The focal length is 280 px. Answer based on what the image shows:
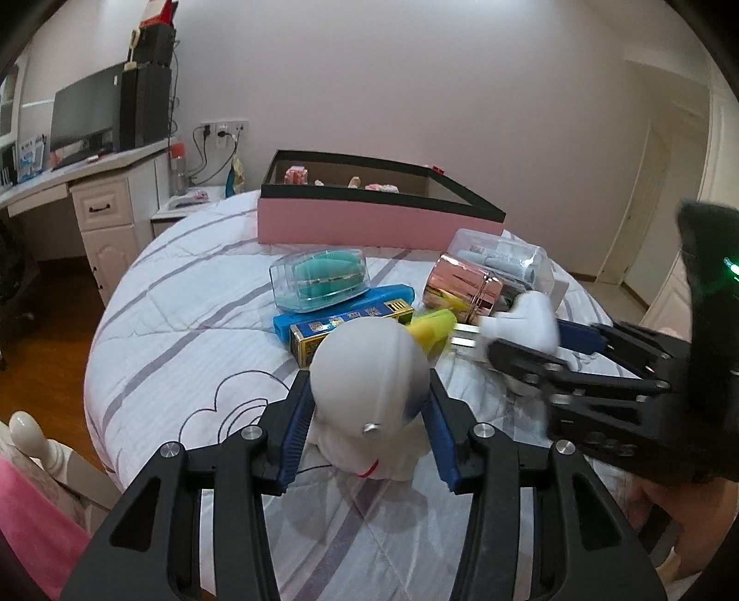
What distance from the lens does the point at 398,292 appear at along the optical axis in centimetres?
19.6

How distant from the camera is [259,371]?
13.8 centimetres

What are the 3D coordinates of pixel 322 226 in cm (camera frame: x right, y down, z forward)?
(-3.7, -7.3, 26.0)

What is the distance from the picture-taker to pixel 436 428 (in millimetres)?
84

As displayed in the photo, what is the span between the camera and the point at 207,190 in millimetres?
1135

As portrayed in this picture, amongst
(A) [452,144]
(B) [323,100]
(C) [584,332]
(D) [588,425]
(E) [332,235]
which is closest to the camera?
(D) [588,425]

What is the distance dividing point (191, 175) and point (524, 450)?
1539 millimetres

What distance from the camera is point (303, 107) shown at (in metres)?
1.084

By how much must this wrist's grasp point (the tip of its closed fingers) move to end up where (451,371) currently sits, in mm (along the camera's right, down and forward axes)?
(54, 6, 32)

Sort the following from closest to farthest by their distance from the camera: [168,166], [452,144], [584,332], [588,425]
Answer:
1. [588,425]
2. [584,332]
3. [168,166]
4. [452,144]

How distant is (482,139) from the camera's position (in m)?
1.352

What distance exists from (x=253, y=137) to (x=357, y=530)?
144.7cm

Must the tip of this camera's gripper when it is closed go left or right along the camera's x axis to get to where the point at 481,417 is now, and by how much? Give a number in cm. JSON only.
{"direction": "right", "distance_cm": 6.5}

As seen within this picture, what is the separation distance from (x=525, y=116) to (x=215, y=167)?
5.951 ft

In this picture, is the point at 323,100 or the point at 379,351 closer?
the point at 379,351

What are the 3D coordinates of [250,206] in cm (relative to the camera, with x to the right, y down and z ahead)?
(-14.0, -12.2, 32.3)

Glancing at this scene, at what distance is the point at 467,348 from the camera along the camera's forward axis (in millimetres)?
166

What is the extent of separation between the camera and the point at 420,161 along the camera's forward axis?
4.542ft

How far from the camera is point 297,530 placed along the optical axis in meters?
0.080

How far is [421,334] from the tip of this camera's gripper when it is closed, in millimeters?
40

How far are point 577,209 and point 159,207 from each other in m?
2.855

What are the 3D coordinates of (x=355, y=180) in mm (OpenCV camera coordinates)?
(-8, -148, 318)

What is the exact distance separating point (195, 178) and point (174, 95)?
0.466 meters

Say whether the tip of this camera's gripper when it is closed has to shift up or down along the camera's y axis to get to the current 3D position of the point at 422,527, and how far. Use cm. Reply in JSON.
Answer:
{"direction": "down", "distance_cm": 5.6}

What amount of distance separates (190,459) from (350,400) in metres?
0.054

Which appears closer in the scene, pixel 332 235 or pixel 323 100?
pixel 332 235

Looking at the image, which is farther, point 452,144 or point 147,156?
point 452,144
